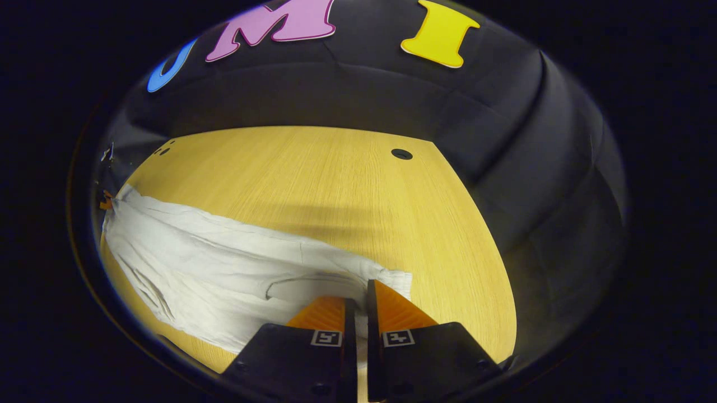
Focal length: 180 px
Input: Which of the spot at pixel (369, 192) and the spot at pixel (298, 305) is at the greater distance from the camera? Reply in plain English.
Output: the spot at pixel (369, 192)
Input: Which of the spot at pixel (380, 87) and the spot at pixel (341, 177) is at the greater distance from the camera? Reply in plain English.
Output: the spot at pixel (380, 87)
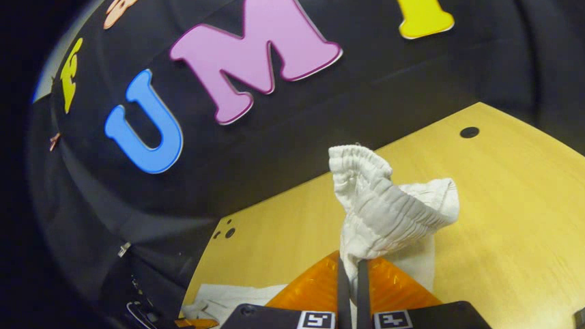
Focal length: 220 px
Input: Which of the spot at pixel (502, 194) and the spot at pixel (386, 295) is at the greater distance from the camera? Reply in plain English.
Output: the spot at pixel (502, 194)
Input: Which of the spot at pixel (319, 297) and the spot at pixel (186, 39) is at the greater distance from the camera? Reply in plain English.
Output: the spot at pixel (186, 39)
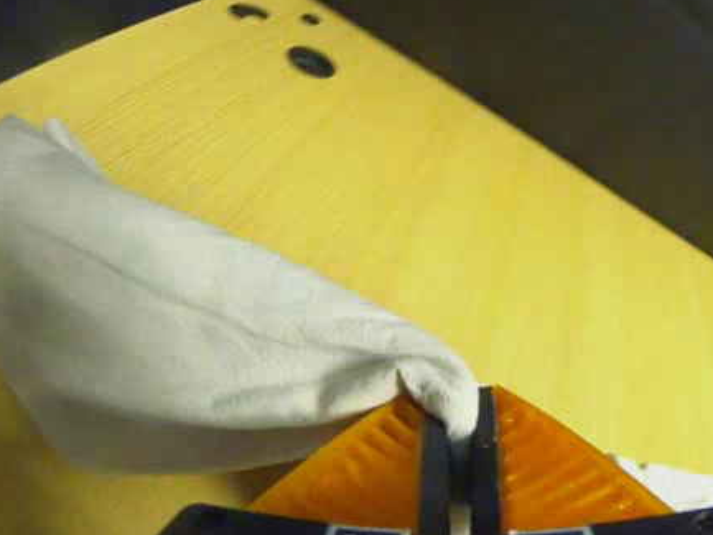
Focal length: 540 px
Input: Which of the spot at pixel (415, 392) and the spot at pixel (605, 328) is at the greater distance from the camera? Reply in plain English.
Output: the spot at pixel (605, 328)
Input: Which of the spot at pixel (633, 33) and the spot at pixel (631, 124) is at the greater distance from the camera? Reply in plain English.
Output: the spot at pixel (631, 124)
